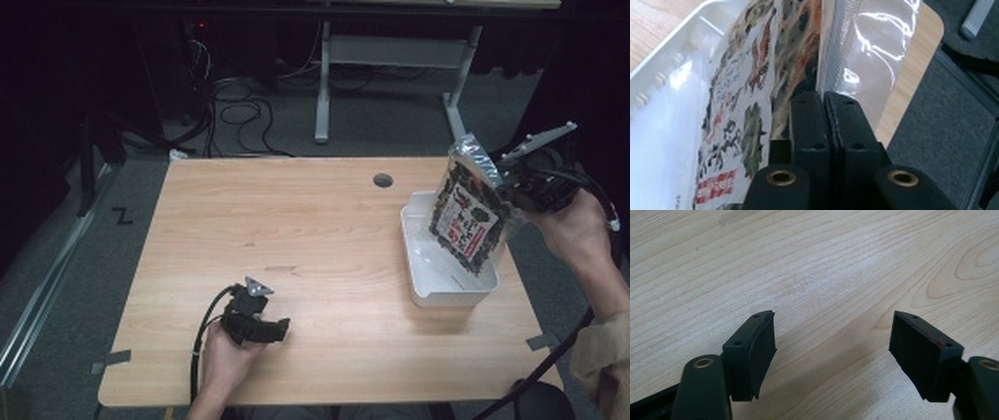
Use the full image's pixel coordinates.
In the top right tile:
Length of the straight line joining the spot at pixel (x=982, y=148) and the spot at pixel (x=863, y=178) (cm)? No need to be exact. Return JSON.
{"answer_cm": 128}
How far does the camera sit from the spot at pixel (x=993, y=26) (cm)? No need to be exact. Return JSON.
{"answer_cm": 142}
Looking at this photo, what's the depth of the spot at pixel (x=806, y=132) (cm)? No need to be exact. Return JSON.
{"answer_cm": 9}
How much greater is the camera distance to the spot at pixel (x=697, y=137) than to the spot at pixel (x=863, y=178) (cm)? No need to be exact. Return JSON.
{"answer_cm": 24}
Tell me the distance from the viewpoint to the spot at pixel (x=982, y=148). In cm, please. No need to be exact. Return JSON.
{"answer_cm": 122}
